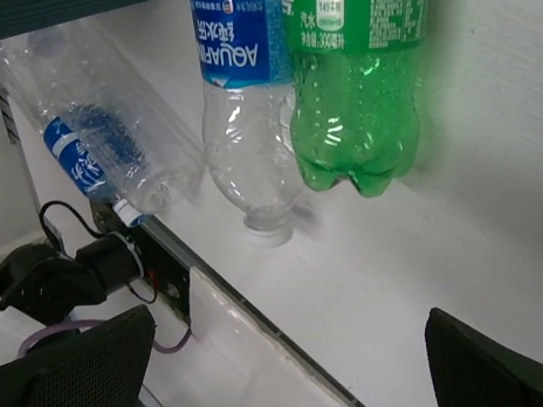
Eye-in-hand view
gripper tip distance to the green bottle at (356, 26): 110 millimetres
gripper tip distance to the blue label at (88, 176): 348 millimetres
